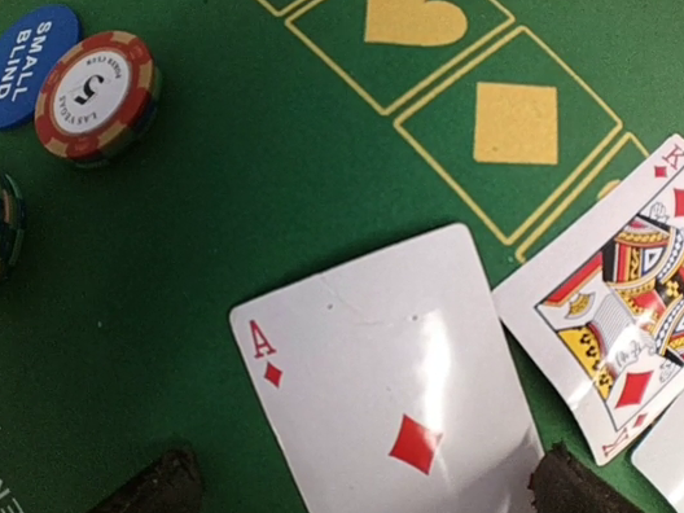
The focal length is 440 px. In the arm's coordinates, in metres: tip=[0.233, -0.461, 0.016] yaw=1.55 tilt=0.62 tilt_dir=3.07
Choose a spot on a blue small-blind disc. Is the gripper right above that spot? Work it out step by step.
Blue small-blind disc: pixel (14, 61)
Where the gripper would land: (367, 478)
Offset right in the picture ≈ -0.120 m
Offset up in the picture ≈ 0.120 m
Picture right, in the arm's axes = (cos(yaw), sin(yaw)) = (cos(1.55), sin(1.55)) = (0.021, 1.000)
Picture up, in the arm's axes = (-sin(yaw), cos(yaw)) = (-1.000, 0.021)
Move = offset right × picture right + offset up × picture up = -0.120 × (0.021, 1.000) + 0.120 × (-1.000, 0.021) = (-0.123, -0.117) m
New position = tip + move = (0.233, -0.461) + (-0.123, -0.117) = (0.110, -0.578) m
Length of the move = √((-0.123)² + (-0.117)²) = 0.170 m
Lined up (within 0.02 m)? 0.170 ≥ 0.02, so no
